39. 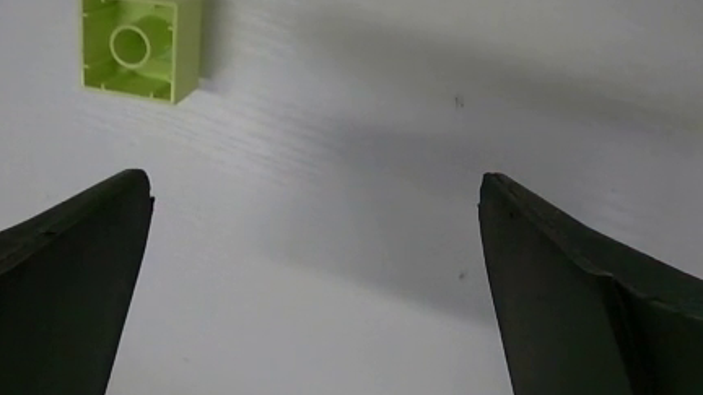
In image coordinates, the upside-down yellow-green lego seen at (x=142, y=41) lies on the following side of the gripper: left.
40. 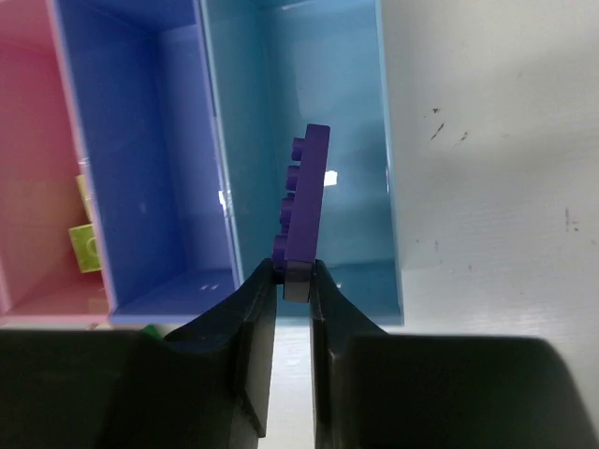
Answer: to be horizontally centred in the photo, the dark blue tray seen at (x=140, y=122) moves right.
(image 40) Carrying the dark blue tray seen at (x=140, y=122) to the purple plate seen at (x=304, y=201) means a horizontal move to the right in the frame.
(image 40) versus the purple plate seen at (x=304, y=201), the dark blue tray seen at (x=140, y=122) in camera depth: farther
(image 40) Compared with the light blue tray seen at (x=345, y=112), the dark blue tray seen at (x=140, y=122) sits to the left in the photo.
